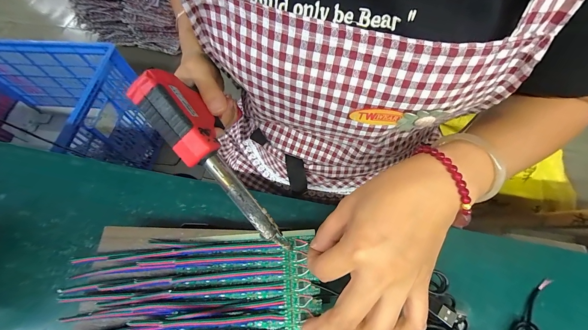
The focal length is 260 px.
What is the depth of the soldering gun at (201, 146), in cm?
22.5
